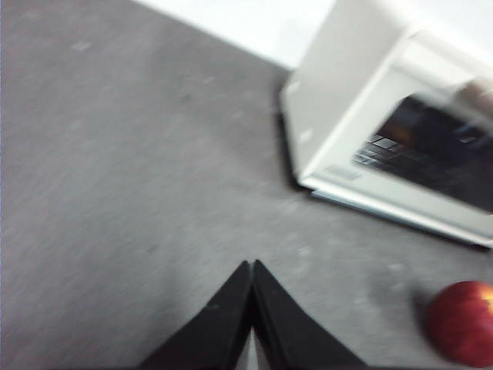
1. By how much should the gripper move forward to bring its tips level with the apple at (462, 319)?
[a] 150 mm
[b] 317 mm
a
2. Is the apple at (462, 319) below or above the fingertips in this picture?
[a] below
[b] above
a
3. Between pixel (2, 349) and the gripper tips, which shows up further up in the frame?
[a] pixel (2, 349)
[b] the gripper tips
b
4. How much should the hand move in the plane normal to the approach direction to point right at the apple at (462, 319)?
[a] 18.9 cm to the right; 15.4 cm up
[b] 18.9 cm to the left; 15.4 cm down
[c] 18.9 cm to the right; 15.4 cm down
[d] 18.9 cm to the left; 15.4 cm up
c
